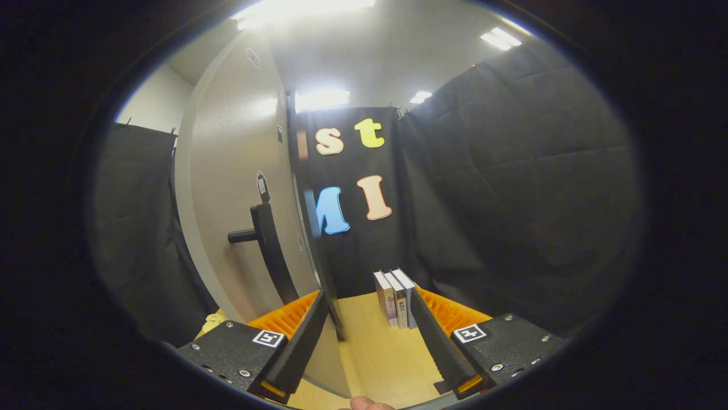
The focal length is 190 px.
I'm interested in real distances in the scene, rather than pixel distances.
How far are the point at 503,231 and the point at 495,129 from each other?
19.28 inches

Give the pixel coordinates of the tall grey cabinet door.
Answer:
(239,188)

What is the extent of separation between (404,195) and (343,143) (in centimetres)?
55.7

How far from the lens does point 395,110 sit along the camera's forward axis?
1237 millimetres

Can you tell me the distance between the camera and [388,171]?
1171 mm

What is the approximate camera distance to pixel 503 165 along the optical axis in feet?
1.895

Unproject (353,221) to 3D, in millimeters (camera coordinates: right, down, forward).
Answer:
(-94, 60, 1103)

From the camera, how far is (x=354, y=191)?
1120mm

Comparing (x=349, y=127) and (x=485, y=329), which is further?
(x=349, y=127)

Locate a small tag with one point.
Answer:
[263,186]

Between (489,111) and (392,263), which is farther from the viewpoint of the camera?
(392,263)

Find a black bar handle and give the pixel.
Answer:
(273, 253)

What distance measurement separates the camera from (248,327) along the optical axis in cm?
6.6

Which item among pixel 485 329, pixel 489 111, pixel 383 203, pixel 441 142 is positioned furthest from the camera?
pixel 383 203

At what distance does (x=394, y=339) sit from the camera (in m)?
0.512

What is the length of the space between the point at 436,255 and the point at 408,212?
35.0 cm

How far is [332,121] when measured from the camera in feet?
3.715

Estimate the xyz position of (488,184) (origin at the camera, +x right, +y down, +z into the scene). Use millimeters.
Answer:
(507, -137, 667)

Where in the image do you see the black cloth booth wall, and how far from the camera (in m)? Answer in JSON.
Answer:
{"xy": [512, 171], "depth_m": 0.545}

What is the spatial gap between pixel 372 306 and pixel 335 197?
0.715 m

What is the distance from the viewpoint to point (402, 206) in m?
1.167
